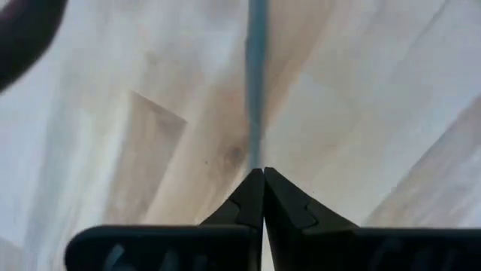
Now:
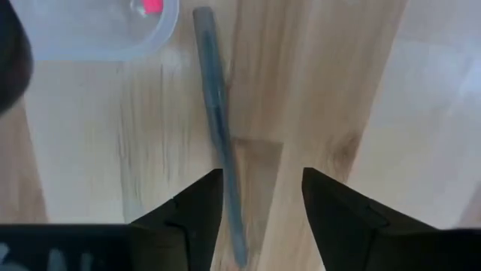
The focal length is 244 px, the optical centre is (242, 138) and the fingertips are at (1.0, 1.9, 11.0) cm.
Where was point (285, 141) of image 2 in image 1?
[189, 122]
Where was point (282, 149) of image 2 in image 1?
[185, 127]
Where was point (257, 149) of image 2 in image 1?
[165, 118]
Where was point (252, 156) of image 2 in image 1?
[160, 123]
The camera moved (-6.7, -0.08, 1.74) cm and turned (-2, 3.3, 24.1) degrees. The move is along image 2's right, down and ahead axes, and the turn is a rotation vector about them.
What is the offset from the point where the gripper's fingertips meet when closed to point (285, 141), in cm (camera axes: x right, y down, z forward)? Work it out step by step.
Match in image 1: (189, 122)
Lens distortion: small
With the camera's turn undone = (189, 122) rotated by (2, -3.3, -24.1) degrees = (171, 140)
Parallax in x = 171 - 285 = -114 px
Pixels from centre = 171 - 242 = -71 px
Depth = (focal length × move right - pixels from centre × move ahead) / parallax = (244 × (-6.7) - (-71) × 1.74) / (-114) = (-1634.8 - (-123.54)) / (-114) = -1511.26 / (-114) = 13.3 cm
Right of the camera = (x - centre x) × depth / focal length = (285 - 242) × 13.3 / 244 = 2.3 cm
Down from the camera = (y - centre y) × depth / focal length = (141 - 138) × 13.3 / 244 = 0.2 cm
From the fingertips = (right, down, depth) - fingertips = (2.3, 0.2, 13.3) - (1.0, 1.9, 11.0) = (1.3, -1.7, 2.3) cm
Between the fingers? no
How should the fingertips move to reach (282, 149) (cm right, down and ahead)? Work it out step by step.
Match in image 1: (185, 127)
Lens distortion: small
With the camera's turn undone = (185, 127) rotated by (2, -3.3, -24.1) degrees = (169, 146)
Parallax in x = 169 - 282 = -113 px
Pixels from centre = 169 - 242 = -73 px
Depth = (focal length × move right - pixels from centre × move ahead) / parallax = (244 × (-6.7) - (-73) × 1.74) / (-113) = (-1634.8 - (-127.02)) / (-113) = -1507.78 / (-113) = 13.3 cm
Right of the camera = (x - centre x) × depth / focal length = (282 - 242) × 13.3 / 244 = 2.2 cm
Down from the camera = (y - centre y) × depth / focal length = (149 - 138) × 13.3 / 244 = 0.6 cm
From the fingertips = (right, down, depth) - fingertips = (2.2, 0.6, 13.3) - (1.0, 1.9, 11.0) = (1.2, -1.3, 2.3) cm
Between the fingers? no
